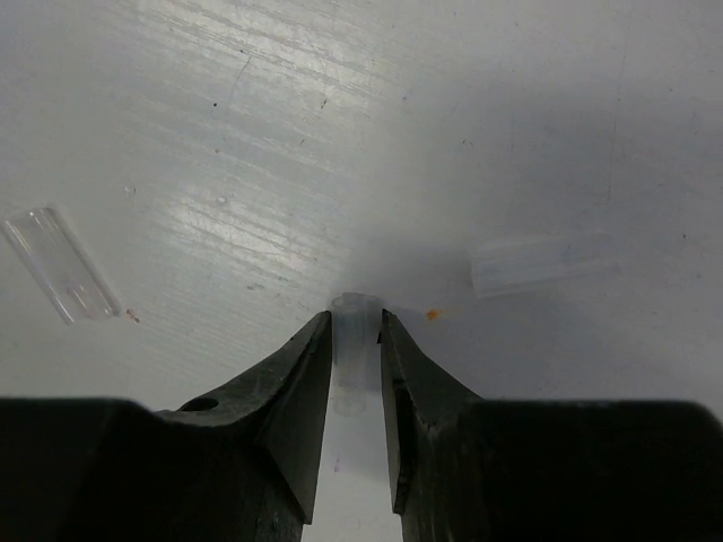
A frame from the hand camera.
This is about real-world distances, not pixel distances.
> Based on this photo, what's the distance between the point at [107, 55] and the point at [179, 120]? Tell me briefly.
I get 27 millimeters.
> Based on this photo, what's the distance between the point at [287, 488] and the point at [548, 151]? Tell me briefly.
I get 109 millimeters.
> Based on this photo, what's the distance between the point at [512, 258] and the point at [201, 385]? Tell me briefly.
I get 120 millimeters.
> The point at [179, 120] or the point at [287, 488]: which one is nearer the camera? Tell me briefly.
The point at [287, 488], it seems.
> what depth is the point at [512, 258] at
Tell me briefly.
It's about 138 millimeters away.
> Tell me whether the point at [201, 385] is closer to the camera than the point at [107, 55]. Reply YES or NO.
NO
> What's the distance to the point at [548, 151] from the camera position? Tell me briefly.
About 127 millimeters from the camera.
